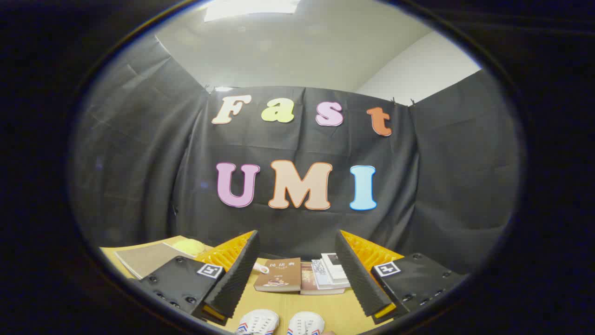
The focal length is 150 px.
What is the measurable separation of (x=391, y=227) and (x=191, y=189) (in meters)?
1.40

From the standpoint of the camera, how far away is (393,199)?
821mm

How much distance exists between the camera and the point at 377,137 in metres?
0.97

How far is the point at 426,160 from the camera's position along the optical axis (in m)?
0.78

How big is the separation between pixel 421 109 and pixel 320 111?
83.1 cm

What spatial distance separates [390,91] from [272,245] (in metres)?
1.94

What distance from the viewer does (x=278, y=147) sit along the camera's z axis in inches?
38.98

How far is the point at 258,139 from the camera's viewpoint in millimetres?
1008

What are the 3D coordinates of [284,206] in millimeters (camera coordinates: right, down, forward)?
(-103, 229, 905)

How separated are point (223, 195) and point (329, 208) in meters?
0.70

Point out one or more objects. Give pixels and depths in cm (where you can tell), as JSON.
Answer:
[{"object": "brown book", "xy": [279, 275], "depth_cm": 47.4}, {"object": "grey-brown notebook", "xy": [144, 258]}]

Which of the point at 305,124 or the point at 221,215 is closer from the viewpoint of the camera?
the point at 221,215

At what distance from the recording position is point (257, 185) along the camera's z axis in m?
0.94

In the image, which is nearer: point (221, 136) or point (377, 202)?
point (377, 202)

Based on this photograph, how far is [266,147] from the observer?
99.4 cm

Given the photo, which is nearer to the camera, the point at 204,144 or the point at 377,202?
the point at 377,202

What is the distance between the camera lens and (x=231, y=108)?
1.08m

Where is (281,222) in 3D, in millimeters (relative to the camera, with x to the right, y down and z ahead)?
(-118, 345, 885)
